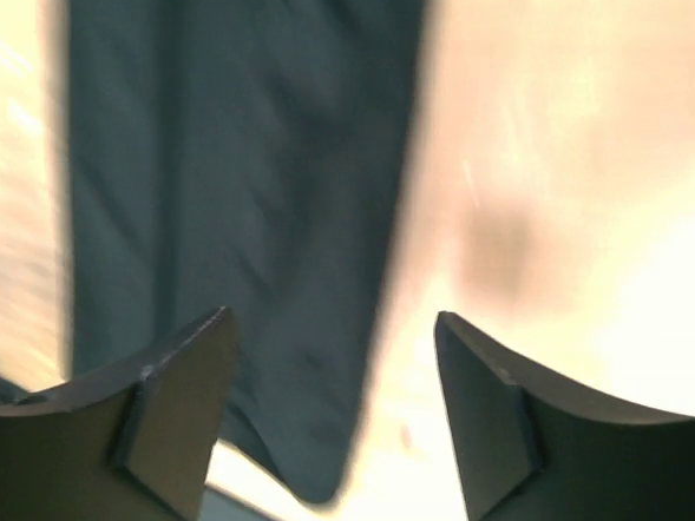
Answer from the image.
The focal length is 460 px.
In three-dimensional space, how far apart are the spot at (263, 279) and the spot at (156, 124)? Round it. Answer: 12 cm
Guess how far the spot at (502, 270) is from the lens. Round it. Answer: 21 cm
Does the spot at (647, 171) or the spot at (263, 279) sit farther from the camera? Answer: the spot at (263, 279)
Camera-to-spot at (77, 116) range? Round it. Answer: 31 cm
